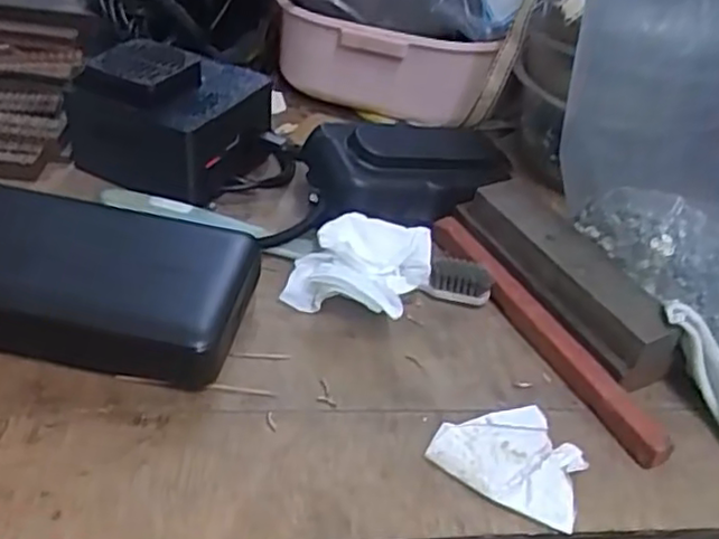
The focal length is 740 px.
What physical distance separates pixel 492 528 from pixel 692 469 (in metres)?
0.084

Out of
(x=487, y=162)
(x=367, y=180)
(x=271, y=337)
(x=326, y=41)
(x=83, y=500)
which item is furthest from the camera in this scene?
(x=326, y=41)

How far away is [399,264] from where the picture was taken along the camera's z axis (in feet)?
1.058

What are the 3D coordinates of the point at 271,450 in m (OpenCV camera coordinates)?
(-0.031, 0.064, 0.265)

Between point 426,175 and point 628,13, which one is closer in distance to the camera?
point 628,13

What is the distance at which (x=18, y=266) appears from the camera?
0.286 metres

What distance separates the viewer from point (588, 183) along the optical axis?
14.07 inches

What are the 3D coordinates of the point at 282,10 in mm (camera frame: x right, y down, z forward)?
(-45, -152, 436)

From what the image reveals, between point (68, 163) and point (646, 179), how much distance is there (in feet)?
0.946

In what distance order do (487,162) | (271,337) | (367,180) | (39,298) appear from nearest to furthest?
(39,298)
(271,337)
(367,180)
(487,162)

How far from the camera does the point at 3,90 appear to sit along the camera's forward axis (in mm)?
410

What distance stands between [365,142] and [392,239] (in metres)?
0.049

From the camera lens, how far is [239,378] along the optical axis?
288 millimetres

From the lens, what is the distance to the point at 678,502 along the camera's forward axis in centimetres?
26.4

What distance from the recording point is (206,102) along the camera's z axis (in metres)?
0.358

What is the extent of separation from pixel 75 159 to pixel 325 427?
204 millimetres

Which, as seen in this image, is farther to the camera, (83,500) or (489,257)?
(489,257)

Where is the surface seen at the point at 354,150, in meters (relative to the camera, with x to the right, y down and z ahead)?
(-0.002, -0.056, 0.348)

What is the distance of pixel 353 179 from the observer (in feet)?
1.107

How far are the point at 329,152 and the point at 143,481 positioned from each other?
0.169m

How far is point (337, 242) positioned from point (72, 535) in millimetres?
152

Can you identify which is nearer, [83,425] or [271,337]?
[83,425]

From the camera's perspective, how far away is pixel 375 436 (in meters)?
0.272
